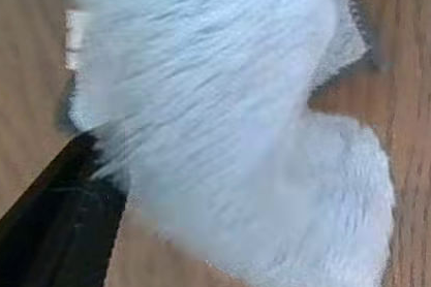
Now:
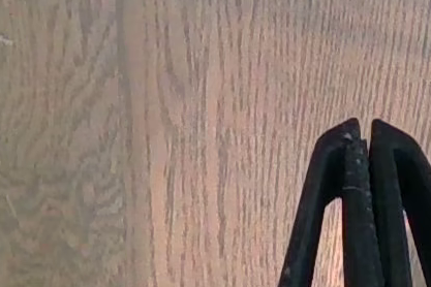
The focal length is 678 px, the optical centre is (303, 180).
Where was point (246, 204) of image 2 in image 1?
out of view
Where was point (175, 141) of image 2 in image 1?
out of view
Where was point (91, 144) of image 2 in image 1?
out of view
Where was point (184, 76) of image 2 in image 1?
out of view
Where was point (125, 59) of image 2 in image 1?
out of view
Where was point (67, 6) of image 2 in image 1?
out of view
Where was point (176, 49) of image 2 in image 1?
out of view
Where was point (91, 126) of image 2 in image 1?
out of view
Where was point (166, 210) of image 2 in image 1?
out of view
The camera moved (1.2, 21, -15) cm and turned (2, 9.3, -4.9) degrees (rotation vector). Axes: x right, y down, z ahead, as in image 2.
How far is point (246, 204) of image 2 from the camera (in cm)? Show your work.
Match in image 1: out of view, so can't triangulate
Depth by eye: about 51.8 cm
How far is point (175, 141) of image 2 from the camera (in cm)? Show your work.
Match in image 1: out of view, so can't triangulate
Depth by eye: about 49.7 cm
